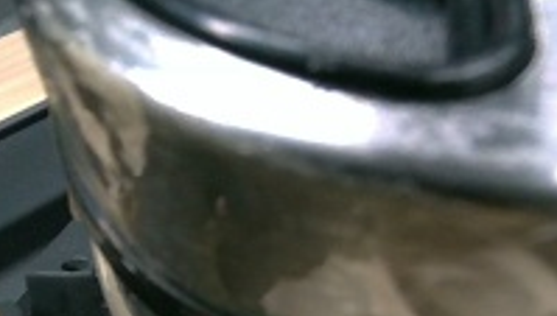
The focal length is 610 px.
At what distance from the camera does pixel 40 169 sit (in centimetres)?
33.6

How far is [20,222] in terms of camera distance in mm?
306

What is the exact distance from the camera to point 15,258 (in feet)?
0.948

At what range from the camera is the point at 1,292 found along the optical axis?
27.5cm

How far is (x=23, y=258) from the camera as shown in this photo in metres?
0.289

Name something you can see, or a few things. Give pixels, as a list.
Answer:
- close lid (499, 51)

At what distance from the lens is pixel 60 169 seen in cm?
33.5
